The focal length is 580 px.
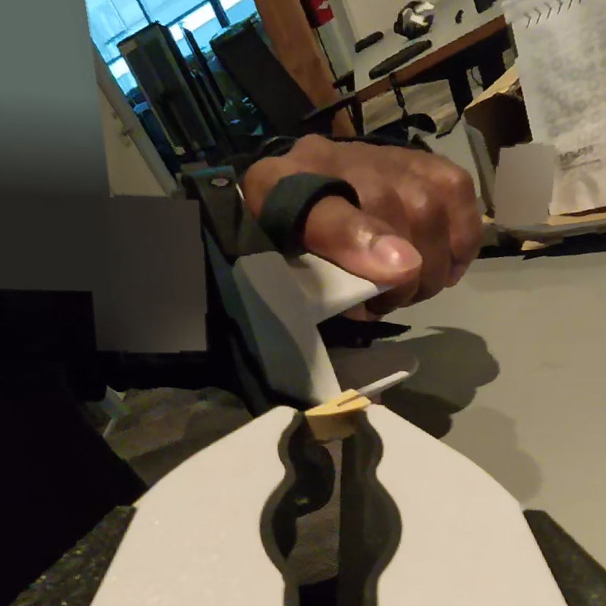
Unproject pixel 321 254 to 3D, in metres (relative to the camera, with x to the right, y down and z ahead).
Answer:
(0.006, -0.012, 0.194)

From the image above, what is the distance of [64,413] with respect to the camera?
11.10 inches

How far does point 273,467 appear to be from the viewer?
3.93 inches

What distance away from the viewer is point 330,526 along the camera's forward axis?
28.1 cm

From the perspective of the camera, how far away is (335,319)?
22.2 cm

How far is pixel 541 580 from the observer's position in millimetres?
73

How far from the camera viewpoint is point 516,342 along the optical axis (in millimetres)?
315

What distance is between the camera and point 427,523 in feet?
0.28

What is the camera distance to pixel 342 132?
292.1 centimetres

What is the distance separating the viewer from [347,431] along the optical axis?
14.0 cm
